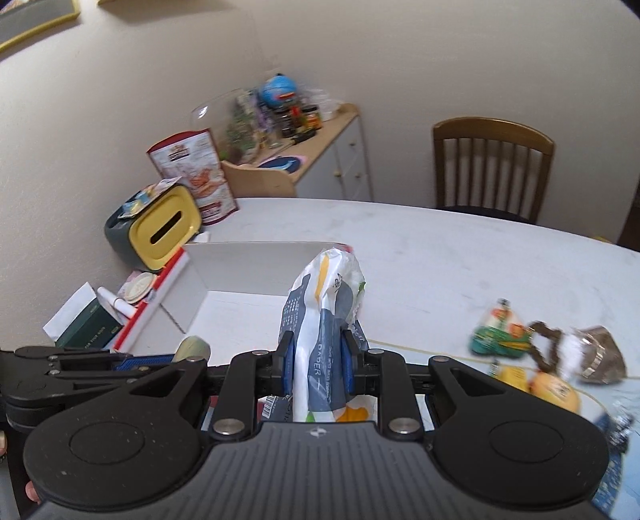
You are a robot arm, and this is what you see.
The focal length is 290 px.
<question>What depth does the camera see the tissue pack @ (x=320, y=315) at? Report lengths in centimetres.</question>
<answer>About 11.7 cm from the camera.</answer>
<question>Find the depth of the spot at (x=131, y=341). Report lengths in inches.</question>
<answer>13.5 in or so.</answer>
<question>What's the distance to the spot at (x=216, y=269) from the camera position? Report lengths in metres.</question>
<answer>The camera is 0.471 m from the spot at (x=216, y=269).</answer>
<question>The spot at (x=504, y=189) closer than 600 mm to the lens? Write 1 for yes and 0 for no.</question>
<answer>0</answer>
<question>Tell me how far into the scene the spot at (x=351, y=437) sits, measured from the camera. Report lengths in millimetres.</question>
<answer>Roughly 54 mm.</answer>
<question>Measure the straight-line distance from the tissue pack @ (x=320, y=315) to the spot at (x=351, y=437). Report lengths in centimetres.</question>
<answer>6.5 cm or so.</answer>
